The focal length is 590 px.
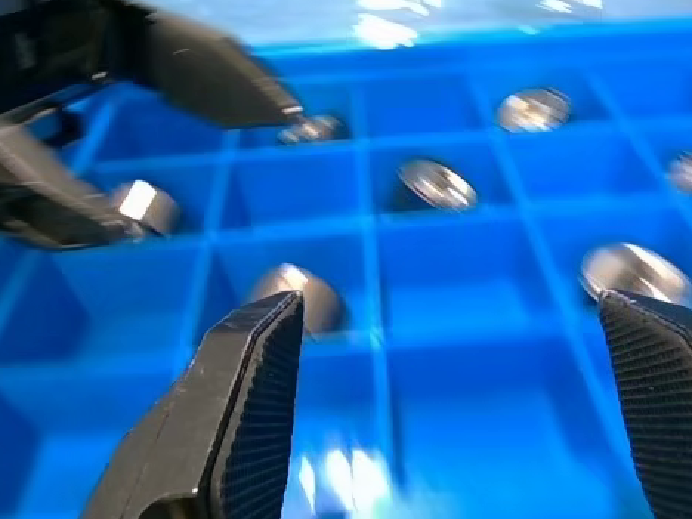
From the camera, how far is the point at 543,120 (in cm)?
24.7

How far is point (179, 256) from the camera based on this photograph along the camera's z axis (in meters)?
0.202

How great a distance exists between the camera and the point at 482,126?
251mm

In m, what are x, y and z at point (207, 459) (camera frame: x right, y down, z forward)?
(-0.015, 0.022, 0.064)

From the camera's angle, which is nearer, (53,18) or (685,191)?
(53,18)

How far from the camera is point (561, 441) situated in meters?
0.160

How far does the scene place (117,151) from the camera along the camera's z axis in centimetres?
25.1

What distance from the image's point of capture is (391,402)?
0.165 meters

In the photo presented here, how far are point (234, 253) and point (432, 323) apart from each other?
72 millimetres

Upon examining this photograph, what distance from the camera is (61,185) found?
0.118 metres

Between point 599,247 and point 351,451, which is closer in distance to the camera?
point 351,451

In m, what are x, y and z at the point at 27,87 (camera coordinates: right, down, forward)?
(-0.087, -0.047, 0.164)

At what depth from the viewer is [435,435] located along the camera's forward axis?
0.543 ft

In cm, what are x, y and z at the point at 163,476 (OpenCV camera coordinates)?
(-1.9, 2.3, 6.3)

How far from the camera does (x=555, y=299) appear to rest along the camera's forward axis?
17.3cm

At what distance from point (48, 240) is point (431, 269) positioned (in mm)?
125

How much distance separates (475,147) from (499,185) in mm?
19

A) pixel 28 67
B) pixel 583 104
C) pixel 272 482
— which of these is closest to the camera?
pixel 272 482

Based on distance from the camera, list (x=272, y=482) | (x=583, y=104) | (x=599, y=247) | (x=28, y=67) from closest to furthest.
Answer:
1. (x=272, y=482)
2. (x=28, y=67)
3. (x=599, y=247)
4. (x=583, y=104)

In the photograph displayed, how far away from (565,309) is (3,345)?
6.43 inches

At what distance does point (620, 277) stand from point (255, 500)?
0.507ft

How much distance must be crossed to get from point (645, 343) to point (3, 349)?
16.8 cm

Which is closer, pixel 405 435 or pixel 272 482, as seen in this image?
pixel 272 482
